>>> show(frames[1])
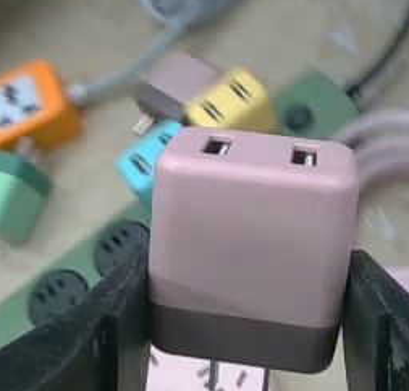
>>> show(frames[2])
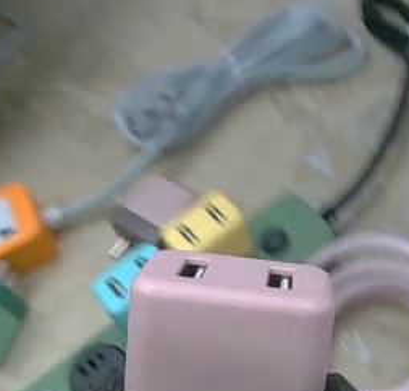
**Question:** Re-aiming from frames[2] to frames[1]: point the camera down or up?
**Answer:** Down.

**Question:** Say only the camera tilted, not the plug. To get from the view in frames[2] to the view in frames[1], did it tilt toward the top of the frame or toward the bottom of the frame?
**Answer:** Toward the bottom of the frame.

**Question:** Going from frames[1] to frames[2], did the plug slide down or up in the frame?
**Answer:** Down.

